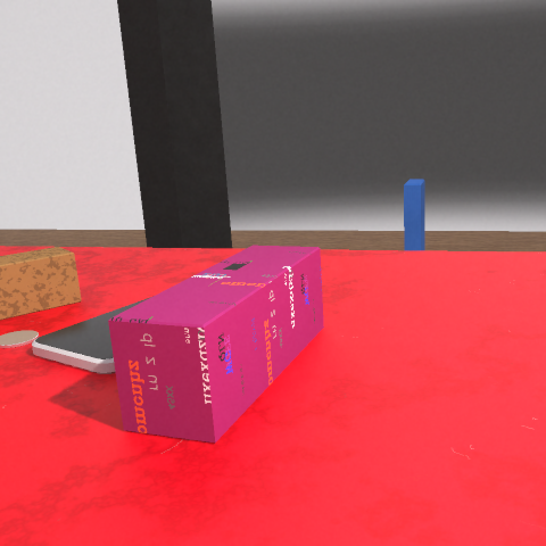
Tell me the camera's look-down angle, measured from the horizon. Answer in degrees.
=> 15
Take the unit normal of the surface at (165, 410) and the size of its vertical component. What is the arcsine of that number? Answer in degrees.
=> 0
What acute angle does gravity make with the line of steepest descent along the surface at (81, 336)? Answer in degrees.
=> 90
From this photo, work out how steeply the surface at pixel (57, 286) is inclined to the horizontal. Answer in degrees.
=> 90
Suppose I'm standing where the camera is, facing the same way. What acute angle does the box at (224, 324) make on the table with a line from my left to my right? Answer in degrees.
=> 67
